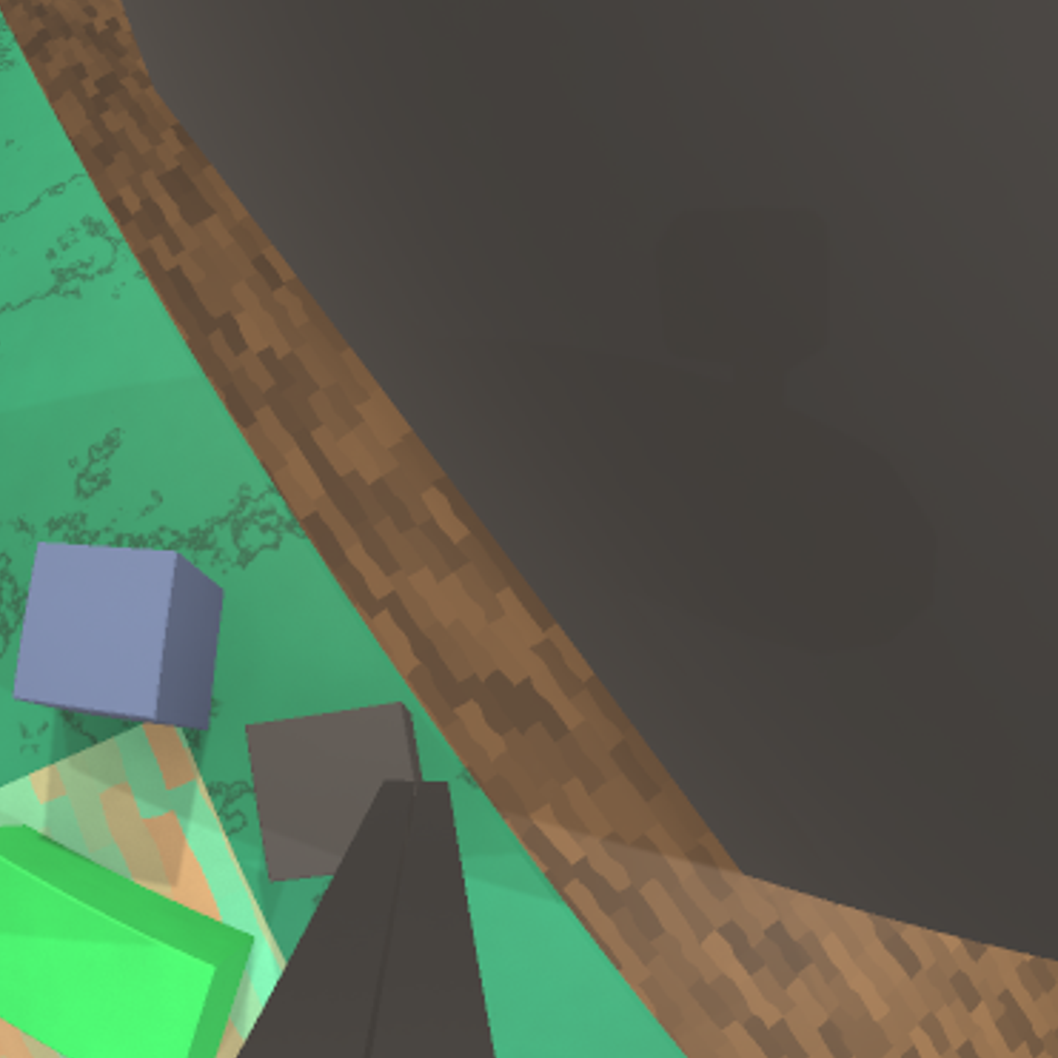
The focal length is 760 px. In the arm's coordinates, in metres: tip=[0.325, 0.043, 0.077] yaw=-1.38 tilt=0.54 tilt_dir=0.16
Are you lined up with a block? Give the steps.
Block: pixel (323, 782)
Spot straight below the gripper: (436, 790)
Gap right in the picture ≈ -0.028 m
Gap up in the picture ≈ 0.002 m
Picture right, in the arm's axes = (cos(yaw), sin(yaw)) = (cos(-1.38), sin(-1.38)) = (0.190, -0.982)
Picture up, in the arm's axes = (-sin(yaw), cos(yaw)) = (0.982, 0.190)
Move = gap right * picture right + gap up * picture up = -0.028 * (0.190, -0.982) + 0.002 * (0.982, 0.190) = (-0.003, 0.028) m
Target = tip + move = (0.325, 0.043) + (-0.003, 0.028) = (0.322, 0.071) m
Length of the move = sqrt((-0.003)^2 + 0.028^2) = 0.028 m
Lined up (within 0.02 m)? 0.028 >= 0.02, so no
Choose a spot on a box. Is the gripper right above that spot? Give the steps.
Box: pixel (86, 959)
Spot straight below the gripper: (436, 790)
Gap right in the picture ≈ -0.094 m
Gap up in the picture ≈ -0.054 m
Picture right, in the arm's axes = (cos(yaw), sin(yaw)) = (cos(-1.38), sin(-1.38)) = (0.190, -0.982)
Picture up, in the arm's axes = (-sin(yaw), cos(yaw)) = (0.982, 0.190)
Move = gap right * picture right + gap up * picture up = -0.094 * (0.190, -0.982) + (-0.054) * (0.982, 0.190) = (-0.071, 0.082) m
Target = tip + move = (0.325, 0.043) + (-0.071, 0.082) = (0.254, 0.125) m
Length of the move = sqrt((-0.071)^2 + 0.082^2) = 0.108 m
Lined up (within 0.02 m)? 0.108 >= 0.02, so no
